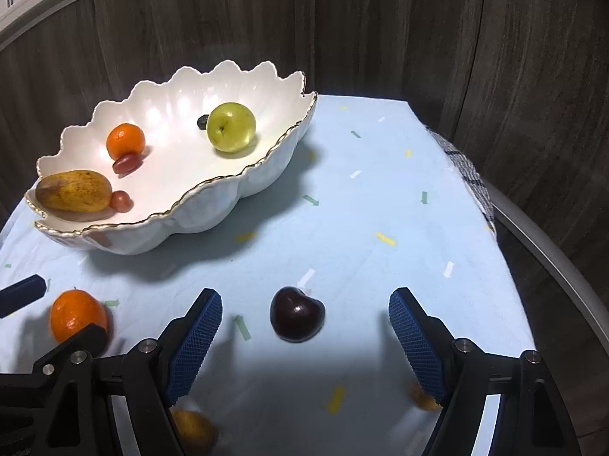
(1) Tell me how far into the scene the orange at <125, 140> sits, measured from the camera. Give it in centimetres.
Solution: 22.2 cm
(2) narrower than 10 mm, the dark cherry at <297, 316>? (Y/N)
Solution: N
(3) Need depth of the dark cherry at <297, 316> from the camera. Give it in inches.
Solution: 4.9 in
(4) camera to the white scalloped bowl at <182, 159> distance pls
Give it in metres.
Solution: 0.248 m
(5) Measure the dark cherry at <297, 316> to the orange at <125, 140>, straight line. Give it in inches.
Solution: 9.7 in
